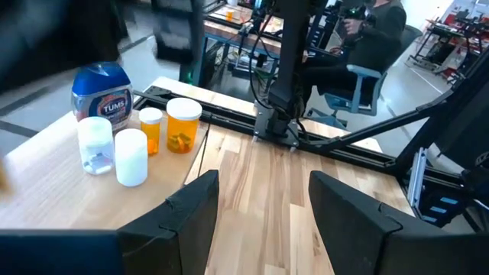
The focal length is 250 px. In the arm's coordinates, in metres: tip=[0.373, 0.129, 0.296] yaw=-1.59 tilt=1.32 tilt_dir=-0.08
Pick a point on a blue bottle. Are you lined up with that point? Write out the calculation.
Blue bottle: at (102, 88)
Going straight down, the gripper lands: below the image
Offset right in the image ~ -0.173 m
Offset up in the image ~ 0.204 m
Image right, in the arm's axes = (cos(yaw), sin(yaw)) = (cos(-1.59), sin(-1.59)) = (-0.019, -1.000)
Image up, in the arm's axes = (-sin(yaw), cos(yaw)) = (1.000, -0.019)
Move = offset right * image right + offset up * image up = -0.173 * (-0.019, -1.000) + 0.204 * (1.000, -0.019) = (0.207, 0.169) m
Target = tip + move = (0.373, 0.129) + (0.207, 0.169) = (0.580, 0.298) m
Length of the move = sqrt(0.207**2 + 0.169**2) = 0.267 m
Lined up (within 0.02 m)? 0.267 >= 0.02, so no
